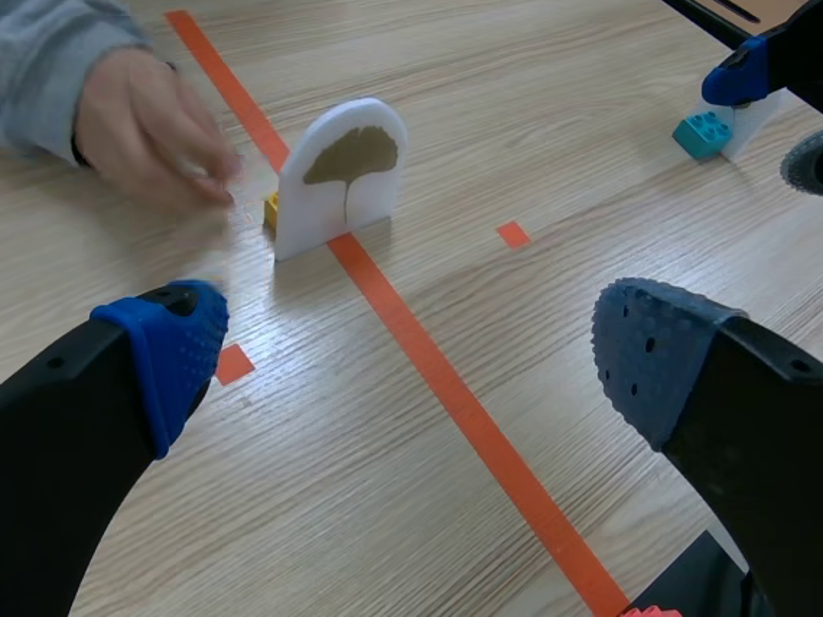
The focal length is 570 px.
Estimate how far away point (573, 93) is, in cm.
52.4
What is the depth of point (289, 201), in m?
0.32
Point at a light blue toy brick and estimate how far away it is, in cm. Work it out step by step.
Location: (702, 133)
Edge pixels: (687, 119), (720, 152)
Apparent size = √((720 − 687)² + (152 − 119)²) = 47 px
True size ≈ 4.2 cm
Distance = focal length × true size ÷ apparent size = 570 × 4.2 ÷ 47 = 50.9 cm
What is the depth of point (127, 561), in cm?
25.3
